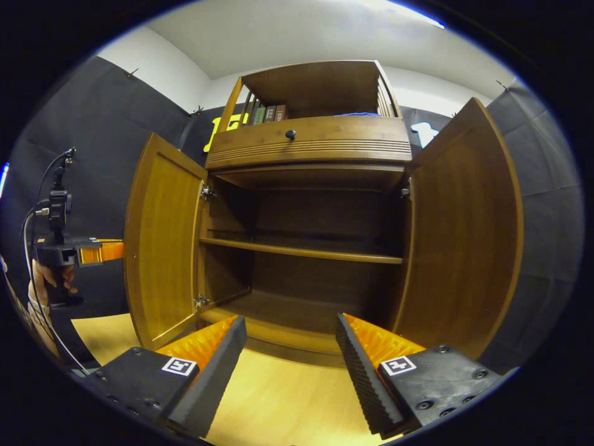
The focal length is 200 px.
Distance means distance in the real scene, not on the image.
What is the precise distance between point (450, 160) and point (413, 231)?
0.181 metres

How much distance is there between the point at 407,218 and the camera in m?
0.375

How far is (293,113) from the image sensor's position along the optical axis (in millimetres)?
880

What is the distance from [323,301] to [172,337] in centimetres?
58.5

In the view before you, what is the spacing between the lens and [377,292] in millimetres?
705

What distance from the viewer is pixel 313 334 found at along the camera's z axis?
0.521 metres

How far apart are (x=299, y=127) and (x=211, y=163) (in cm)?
27.1

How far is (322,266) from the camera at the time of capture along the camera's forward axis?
2.537 feet

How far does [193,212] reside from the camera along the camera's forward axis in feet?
1.572

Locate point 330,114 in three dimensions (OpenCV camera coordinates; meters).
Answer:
(0.171, -0.609, 0.835)

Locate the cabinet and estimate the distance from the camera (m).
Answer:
[307,145], 0.442 m

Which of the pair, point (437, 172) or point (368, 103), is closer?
point (437, 172)

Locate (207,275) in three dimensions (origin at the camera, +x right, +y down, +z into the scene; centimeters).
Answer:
(-28.0, 18.6, 55.8)

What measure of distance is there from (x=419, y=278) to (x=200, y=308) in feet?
1.956

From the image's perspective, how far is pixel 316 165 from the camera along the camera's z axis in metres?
0.444

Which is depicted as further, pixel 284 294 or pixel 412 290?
pixel 284 294

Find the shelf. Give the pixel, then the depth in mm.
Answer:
(301, 251), 444 mm

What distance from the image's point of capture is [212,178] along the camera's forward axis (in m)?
0.544

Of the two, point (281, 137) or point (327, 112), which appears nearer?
point (281, 137)
